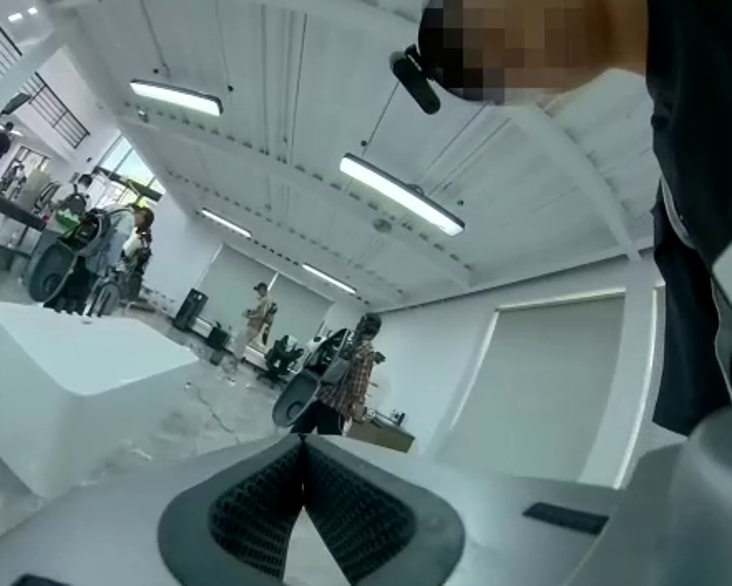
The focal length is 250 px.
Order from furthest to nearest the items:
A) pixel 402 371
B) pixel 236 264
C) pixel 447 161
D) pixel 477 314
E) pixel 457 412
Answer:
pixel 236 264, pixel 402 371, pixel 477 314, pixel 457 412, pixel 447 161

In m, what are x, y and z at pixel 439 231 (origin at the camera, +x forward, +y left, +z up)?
(2.911, -0.843, 0.699)

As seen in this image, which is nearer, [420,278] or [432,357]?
[432,357]

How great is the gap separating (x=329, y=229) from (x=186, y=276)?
3.15 m

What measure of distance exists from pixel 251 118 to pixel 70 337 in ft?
8.49

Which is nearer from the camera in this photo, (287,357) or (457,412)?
(457,412)

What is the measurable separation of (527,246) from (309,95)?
2.45m

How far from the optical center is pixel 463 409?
2.73m

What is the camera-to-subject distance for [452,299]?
3.97 m

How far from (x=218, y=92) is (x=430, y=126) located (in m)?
2.07

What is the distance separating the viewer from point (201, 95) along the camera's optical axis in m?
1.63

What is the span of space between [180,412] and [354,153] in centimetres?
298.5

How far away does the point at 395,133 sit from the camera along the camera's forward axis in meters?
1.95

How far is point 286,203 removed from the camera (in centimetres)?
365.3

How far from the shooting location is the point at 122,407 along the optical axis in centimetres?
74.3

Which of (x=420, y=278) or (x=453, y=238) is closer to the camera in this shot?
(x=453, y=238)

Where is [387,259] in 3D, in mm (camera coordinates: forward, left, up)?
(4065, -347, 528)

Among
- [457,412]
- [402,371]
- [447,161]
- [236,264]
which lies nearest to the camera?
[447,161]

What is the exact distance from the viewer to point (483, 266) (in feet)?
10.27

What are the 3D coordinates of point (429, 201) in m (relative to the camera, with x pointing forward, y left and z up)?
(2.121, -0.545, 0.765)

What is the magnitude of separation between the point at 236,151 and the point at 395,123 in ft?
6.43

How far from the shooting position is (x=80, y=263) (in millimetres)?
1071

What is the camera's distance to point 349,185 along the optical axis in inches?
109.43
